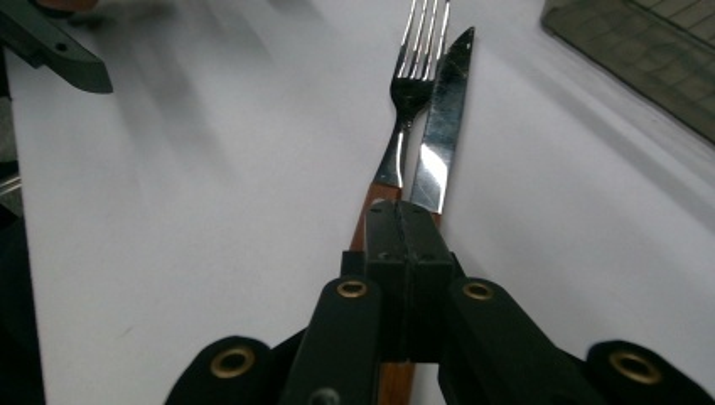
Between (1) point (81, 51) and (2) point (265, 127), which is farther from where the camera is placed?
(2) point (265, 127)

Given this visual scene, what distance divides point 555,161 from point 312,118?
4.30 inches

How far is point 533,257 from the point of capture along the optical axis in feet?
0.435

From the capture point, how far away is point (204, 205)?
0.162 metres

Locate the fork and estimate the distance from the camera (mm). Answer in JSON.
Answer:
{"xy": [413, 76], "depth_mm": 180}

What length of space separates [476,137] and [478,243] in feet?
0.164

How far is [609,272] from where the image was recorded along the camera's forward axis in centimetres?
12.7

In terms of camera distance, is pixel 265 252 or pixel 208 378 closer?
pixel 208 378

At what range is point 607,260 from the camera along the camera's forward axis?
12.9cm

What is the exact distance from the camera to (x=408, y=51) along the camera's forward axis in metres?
0.191

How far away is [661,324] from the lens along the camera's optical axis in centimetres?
11.7

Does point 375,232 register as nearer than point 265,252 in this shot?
Yes

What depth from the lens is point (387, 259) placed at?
7.5 centimetres

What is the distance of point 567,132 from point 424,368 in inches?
4.63

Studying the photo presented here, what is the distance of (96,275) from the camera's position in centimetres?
15.3

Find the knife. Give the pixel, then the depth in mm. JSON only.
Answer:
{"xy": [444, 127], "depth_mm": 159}

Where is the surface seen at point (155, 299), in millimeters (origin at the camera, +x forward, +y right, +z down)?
(144, -79, 38)

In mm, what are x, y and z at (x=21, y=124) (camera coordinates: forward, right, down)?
(206, -190, -44)

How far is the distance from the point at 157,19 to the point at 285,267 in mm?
198
